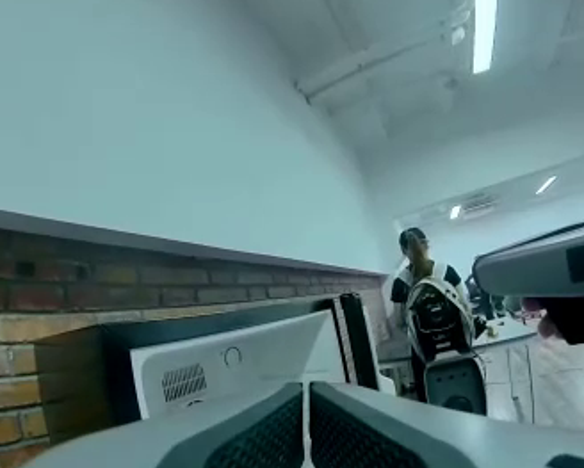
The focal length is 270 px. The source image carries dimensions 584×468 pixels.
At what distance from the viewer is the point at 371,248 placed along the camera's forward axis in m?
2.63

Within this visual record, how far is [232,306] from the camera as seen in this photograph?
886 millimetres

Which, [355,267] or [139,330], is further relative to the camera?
[355,267]

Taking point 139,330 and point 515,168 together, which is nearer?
point 139,330

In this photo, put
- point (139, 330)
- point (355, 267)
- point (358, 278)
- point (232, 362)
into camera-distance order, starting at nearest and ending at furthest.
point (139, 330), point (232, 362), point (355, 267), point (358, 278)

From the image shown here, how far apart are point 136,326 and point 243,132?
0.98m

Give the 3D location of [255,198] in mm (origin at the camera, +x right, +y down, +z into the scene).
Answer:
(-133, -131, 979)

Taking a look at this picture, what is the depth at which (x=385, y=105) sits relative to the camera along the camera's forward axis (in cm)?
273.2

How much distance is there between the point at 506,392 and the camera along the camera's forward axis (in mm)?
1906

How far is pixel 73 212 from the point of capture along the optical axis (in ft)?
1.36

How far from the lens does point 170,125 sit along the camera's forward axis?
0.69 metres

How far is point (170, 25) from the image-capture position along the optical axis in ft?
2.60

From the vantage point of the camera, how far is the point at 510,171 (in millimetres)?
2654

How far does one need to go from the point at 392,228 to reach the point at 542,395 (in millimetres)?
2469

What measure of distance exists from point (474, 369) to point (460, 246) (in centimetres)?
368.0

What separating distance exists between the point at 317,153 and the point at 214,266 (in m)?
1.27

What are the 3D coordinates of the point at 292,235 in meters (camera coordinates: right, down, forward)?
(0.003, 0.007, 1.163)

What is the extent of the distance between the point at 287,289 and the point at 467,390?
1.08 m

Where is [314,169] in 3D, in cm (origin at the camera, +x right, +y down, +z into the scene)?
(13.9, -40.9, 169.0)

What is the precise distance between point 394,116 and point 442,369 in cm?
278.9

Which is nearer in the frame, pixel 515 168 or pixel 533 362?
pixel 533 362

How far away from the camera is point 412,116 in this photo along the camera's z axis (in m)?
3.00

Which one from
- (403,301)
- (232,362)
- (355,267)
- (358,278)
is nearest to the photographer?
(232,362)
